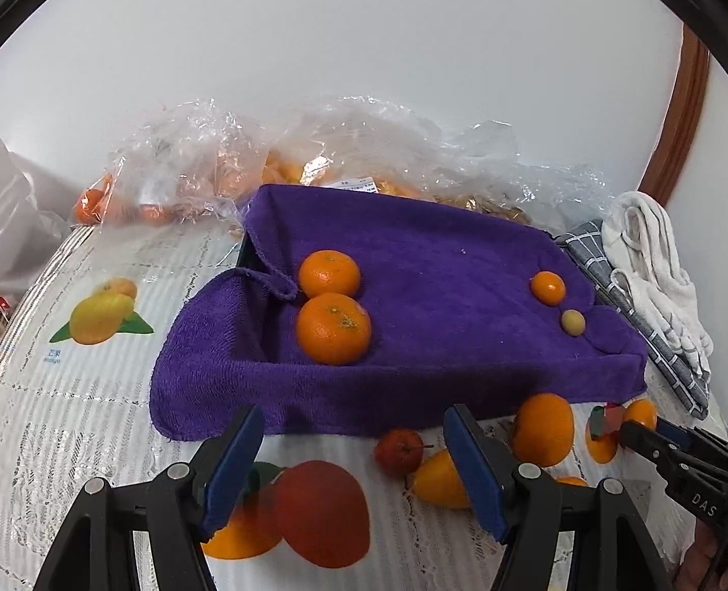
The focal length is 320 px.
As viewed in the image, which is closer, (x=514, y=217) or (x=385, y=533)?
(x=385, y=533)

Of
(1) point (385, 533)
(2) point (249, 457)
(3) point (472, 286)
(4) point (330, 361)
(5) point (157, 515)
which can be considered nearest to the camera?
(5) point (157, 515)

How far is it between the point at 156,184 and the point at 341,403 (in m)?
0.26

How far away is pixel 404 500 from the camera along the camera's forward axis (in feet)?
0.41

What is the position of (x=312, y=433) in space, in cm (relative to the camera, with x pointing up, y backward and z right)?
(-6.7, -14.2, -2.5)

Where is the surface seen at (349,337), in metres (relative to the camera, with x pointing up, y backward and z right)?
(-0.021, -0.157, -0.007)

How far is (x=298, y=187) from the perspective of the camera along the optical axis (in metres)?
0.28

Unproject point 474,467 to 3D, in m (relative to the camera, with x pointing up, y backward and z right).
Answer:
(-0.049, -0.078, 0.033)

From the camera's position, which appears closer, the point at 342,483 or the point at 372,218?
the point at 342,483

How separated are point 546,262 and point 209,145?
0.38m

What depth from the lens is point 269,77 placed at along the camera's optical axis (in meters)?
0.30

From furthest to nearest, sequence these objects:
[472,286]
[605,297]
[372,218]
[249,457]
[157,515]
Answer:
[605,297]
[372,218]
[472,286]
[249,457]
[157,515]

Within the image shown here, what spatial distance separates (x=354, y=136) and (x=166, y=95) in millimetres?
247

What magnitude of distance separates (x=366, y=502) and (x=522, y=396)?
0.354 feet

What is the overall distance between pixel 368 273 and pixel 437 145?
20.4 centimetres

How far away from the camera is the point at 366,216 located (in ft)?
0.96

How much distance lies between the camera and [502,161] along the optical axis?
1.135 ft

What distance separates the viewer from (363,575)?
9.3 centimetres

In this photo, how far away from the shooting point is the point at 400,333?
20.2 cm

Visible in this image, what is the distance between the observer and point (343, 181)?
0.31m

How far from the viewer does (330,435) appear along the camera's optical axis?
0.14 m

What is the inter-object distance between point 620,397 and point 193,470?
302 millimetres

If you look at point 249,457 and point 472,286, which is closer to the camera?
point 249,457
